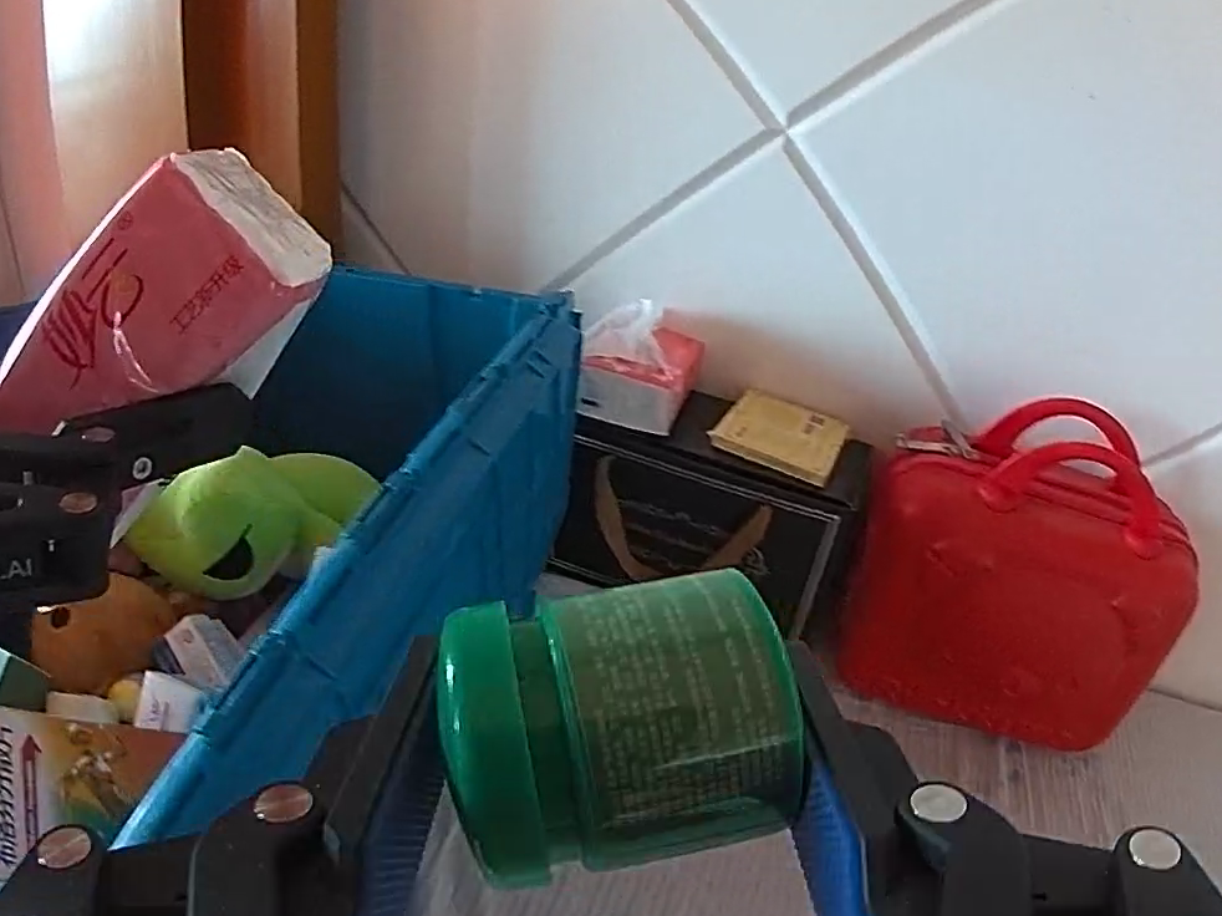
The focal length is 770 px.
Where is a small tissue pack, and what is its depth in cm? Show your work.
Pixel: (643, 373)
Opposite edges: (617, 425), (656, 308)
Apparent span = √((656 - 617)² + (425 - 308)²) = 123 px
Physical span ≈ 10.3 cm
Depth = focal length · physical span / apparent span = 770 · 10.3 / 123 = 64.5 cm
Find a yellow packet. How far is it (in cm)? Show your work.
Pixel: (780, 436)
Opposite edges: (724, 414), (839, 457)
Apparent span = √((839 - 724)² + (457 - 414)²) = 123 px
Physical span ≈ 10.7 cm
Depth = focal length · physical span / apparent span = 770 · 10.7 / 123 = 67.0 cm
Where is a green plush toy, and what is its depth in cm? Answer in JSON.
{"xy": [258, 517], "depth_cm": 43.8}
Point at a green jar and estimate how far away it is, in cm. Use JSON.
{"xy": [643, 716], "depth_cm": 8.9}
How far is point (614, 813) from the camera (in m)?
0.088
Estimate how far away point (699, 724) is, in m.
0.089
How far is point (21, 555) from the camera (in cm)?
11.2
